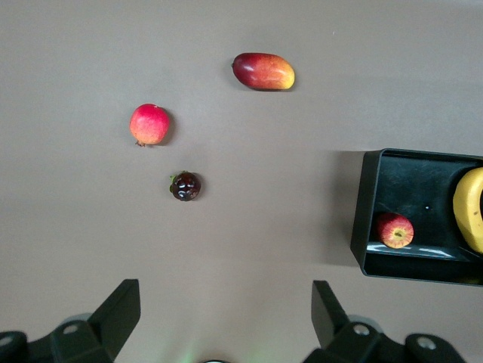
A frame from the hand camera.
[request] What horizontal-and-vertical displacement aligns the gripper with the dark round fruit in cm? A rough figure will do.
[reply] 11 cm to the left and 2 cm up in the end effector's frame.
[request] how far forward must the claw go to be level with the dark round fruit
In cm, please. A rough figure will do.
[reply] 43 cm more.
